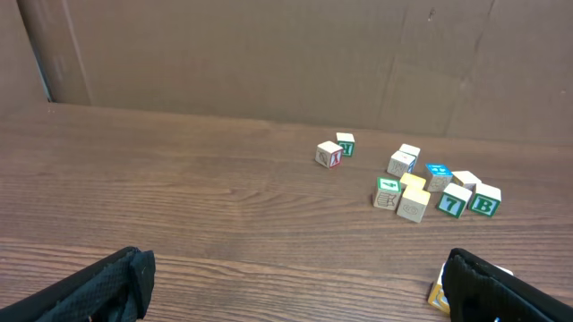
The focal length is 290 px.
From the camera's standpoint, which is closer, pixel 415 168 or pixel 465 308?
pixel 465 308

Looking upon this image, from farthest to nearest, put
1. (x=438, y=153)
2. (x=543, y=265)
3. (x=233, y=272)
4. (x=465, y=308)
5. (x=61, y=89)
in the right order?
1. (x=61, y=89)
2. (x=438, y=153)
3. (x=543, y=265)
4. (x=233, y=272)
5. (x=465, y=308)

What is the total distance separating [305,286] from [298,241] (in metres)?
0.06

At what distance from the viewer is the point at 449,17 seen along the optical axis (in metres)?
0.51

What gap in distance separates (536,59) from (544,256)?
15.40 inches

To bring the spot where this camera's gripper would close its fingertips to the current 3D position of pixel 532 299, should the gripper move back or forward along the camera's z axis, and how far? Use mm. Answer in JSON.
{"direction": "back", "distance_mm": 33}

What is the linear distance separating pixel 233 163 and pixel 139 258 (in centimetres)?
37.7

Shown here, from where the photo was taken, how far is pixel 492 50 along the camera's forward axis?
528 mm

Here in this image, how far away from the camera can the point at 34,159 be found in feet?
1.41

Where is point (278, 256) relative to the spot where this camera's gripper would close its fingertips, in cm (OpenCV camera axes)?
(-0.8, 6.6, 21.2)

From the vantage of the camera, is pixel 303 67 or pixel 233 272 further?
pixel 303 67

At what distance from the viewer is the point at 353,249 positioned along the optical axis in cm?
32.3

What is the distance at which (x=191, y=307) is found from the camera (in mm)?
251

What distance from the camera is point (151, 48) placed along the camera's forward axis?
580 mm

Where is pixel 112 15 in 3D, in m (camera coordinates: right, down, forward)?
(-0.337, -0.282, 0.554)

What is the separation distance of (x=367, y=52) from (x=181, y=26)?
1.173 feet

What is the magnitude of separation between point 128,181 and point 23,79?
0.42 metres

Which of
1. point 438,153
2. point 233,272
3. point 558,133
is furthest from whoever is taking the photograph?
point 558,133

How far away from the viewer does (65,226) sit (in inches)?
12.58

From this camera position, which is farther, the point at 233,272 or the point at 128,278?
the point at 233,272

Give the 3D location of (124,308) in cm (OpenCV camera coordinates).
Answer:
(-4.7, 4.3, 8.4)

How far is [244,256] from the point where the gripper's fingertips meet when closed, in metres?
0.22

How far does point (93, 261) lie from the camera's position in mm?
283

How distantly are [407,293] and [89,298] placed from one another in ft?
0.93

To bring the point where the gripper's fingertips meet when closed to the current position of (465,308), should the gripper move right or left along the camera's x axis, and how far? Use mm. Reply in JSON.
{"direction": "right", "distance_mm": 52}

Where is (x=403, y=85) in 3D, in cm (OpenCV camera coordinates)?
(22.8, -15.1, 57.0)

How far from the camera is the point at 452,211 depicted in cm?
38.5
